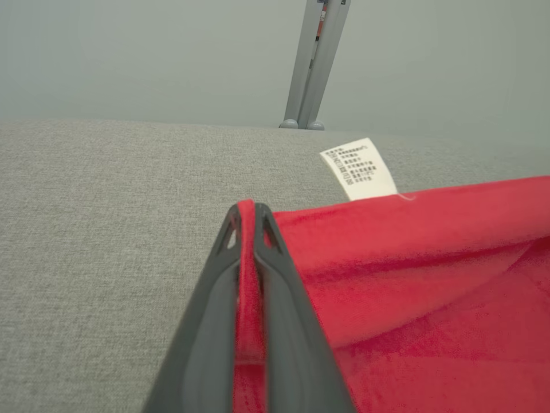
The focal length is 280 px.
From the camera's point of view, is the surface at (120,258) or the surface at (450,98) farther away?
surface at (450,98)
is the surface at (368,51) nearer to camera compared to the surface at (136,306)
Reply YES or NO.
NO
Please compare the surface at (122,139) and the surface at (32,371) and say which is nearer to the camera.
surface at (32,371)
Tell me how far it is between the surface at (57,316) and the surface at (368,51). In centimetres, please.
62
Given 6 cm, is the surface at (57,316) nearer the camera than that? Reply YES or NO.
NO
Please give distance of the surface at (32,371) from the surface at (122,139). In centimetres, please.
20
